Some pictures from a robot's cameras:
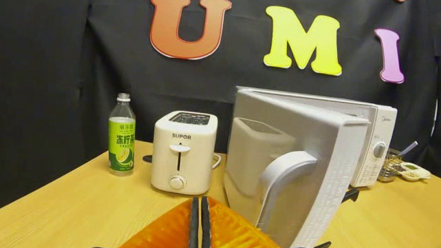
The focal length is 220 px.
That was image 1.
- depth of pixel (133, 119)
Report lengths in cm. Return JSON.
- {"result_cm": 44.2}
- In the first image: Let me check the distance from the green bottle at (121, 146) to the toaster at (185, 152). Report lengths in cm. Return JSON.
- {"result_cm": 15.2}
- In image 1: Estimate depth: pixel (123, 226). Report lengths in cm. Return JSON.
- {"result_cm": 28.6}
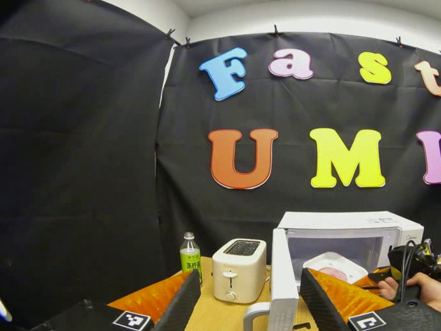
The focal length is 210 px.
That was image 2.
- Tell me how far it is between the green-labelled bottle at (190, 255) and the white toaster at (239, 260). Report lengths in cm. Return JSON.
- {"result_cm": 15.7}
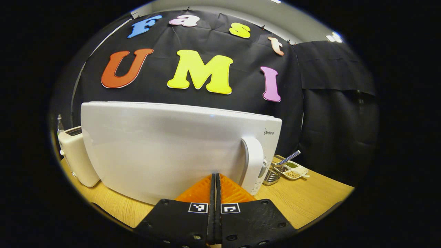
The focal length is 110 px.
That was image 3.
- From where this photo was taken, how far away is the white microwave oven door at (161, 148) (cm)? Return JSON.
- {"result_cm": 11.9}
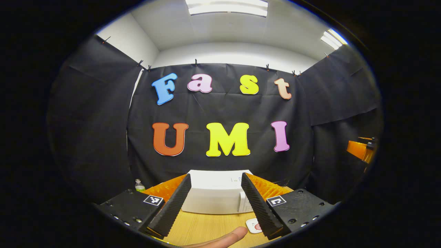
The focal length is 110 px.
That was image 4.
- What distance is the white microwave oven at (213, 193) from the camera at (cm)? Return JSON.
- {"result_cm": 39.4}
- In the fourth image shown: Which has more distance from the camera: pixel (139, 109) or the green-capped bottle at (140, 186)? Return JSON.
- {"result": "pixel (139, 109)"}
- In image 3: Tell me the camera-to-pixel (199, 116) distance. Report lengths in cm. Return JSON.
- {"result_cm": 12.6}
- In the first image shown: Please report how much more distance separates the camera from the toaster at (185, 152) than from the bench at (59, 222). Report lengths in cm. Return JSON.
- {"result_cm": 14.7}
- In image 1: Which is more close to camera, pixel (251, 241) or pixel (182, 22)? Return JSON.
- {"result": "pixel (251, 241)"}
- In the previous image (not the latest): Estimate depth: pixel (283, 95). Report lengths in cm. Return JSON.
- {"result_cm": 67.0}
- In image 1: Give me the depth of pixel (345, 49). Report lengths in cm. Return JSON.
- {"result_cm": 77.7}
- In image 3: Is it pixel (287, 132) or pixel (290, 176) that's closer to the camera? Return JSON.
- {"result": "pixel (290, 176)"}
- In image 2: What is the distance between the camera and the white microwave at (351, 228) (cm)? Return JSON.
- {"result_cm": 41.2}
